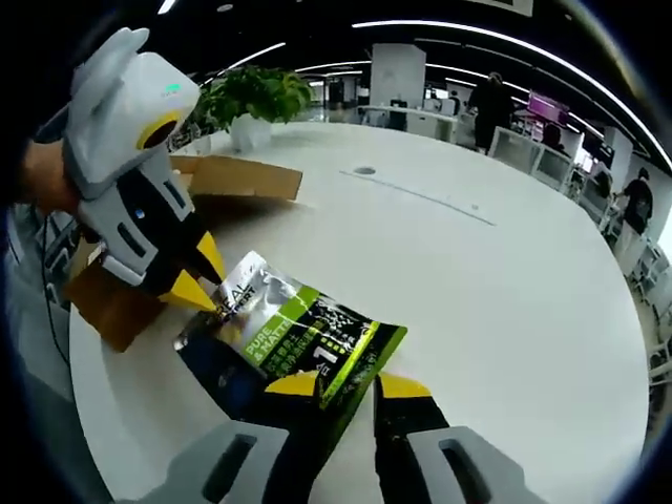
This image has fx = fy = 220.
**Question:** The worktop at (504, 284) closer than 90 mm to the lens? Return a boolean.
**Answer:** False

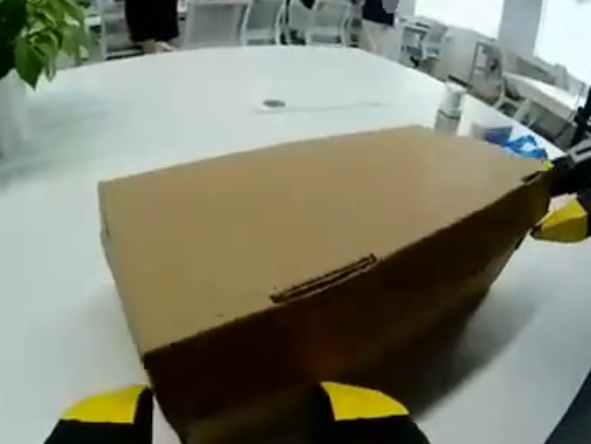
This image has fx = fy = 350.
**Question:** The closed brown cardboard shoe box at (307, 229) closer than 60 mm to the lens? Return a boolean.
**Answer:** False

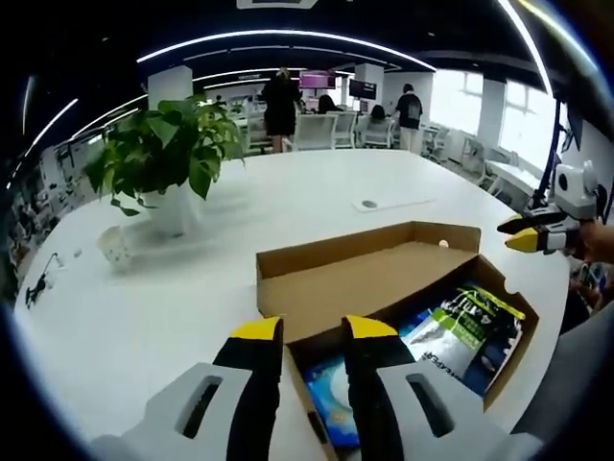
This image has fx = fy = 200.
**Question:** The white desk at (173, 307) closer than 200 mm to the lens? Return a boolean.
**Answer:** False

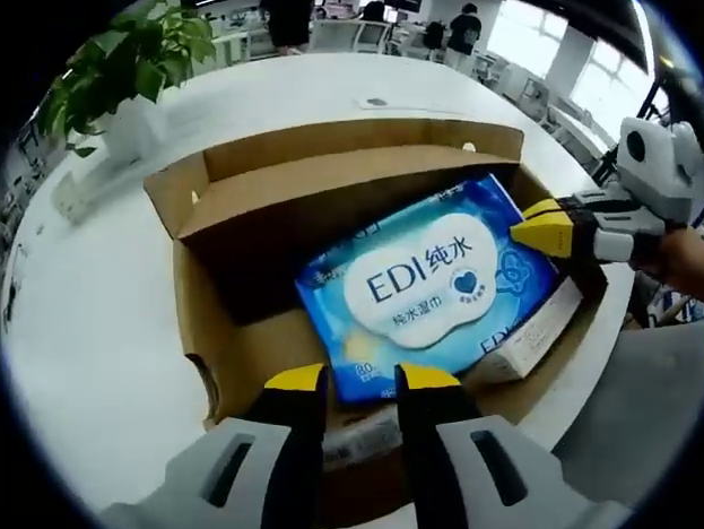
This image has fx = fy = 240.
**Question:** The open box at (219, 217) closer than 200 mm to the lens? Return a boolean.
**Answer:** True

